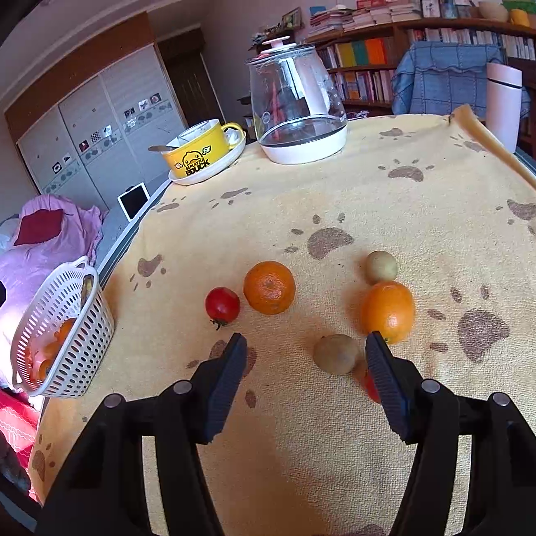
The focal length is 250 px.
A graduated filter darkens the photo progressively toward its bottom edge. Which of the yellow duck mug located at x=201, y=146 or the smoother orange fruit located at x=268, y=281 gets darkened more?
Answer: the smoother orange fruit
Suppose we store range-from-camera for the yellow duck mug and the larger tomato located at x=222, y=302. Which gets the minimum of the two ranges, the yellow duck mug or the larger tomato located at x=222, y=302?
Answer: the larger tomato
Suppose you list the objects from nearest to farthest relative to the camera. Is the larger tomato located at x=222, y=302 listed later than the yellow duck mug?
Answer: no
Using screen coordinates where y increases downward, is the dy needed to move a cursor from the yellow duck mug to the smoother orange fruit located at x=268, y=281 negative or positive?
Answer: positive
If x increases rightward in the image, is the image x of the kiwi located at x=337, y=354 minus the image x of the larger tomato located at x=222, y=302 positive or negative?
Answer: positive
If the kiwi is handed over to where the larger tomato located at x=222, y=302 sits, which way does it travel in the image, left or right?
Answer: left
